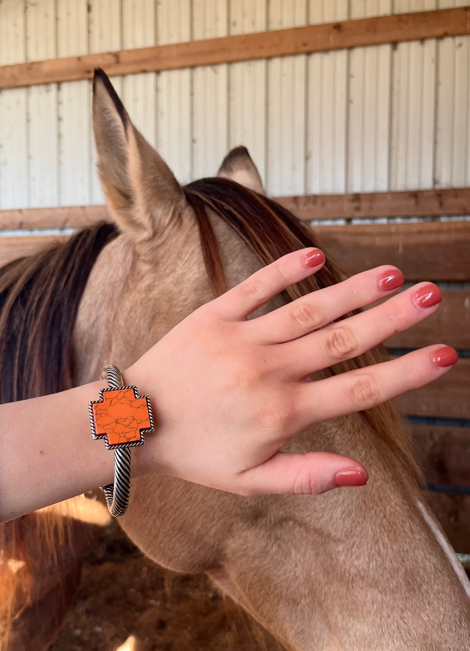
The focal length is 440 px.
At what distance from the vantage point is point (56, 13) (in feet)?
10.3

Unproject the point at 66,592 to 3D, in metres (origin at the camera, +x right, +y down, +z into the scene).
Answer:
(-0.49, 0.78, 1.28)

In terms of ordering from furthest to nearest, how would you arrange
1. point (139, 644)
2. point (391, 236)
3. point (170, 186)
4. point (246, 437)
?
point (391, 236) > point (139, 644) > point (170, 186) > point (246, 437)

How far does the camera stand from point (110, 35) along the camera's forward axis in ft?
9.87

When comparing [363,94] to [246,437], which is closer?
[246,437]

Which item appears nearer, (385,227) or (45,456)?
(45,456)

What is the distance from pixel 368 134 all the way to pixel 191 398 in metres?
2.61

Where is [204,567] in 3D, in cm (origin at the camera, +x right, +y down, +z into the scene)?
(-5, 41, 75)

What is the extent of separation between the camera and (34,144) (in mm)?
3314

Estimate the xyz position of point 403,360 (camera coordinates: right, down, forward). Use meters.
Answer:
(0.15, 0.03, 0.39)

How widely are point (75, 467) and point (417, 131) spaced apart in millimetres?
2728

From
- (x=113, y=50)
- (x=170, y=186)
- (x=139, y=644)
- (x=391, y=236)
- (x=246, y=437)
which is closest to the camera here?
(x=246, y=437)

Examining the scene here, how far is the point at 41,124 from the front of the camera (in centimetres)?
326

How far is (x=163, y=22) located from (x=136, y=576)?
10.7 feet

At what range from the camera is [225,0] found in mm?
2719

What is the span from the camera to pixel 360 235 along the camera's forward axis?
2.44 m

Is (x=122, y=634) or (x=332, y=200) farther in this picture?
(x=332, y=200)

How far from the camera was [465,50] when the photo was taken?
2.41 m

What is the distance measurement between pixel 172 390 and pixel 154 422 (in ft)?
0.13

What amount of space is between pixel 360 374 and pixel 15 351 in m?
0.71

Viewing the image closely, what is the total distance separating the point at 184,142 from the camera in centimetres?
294

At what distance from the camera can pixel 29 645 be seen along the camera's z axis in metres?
1.26

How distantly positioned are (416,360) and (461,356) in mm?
2337
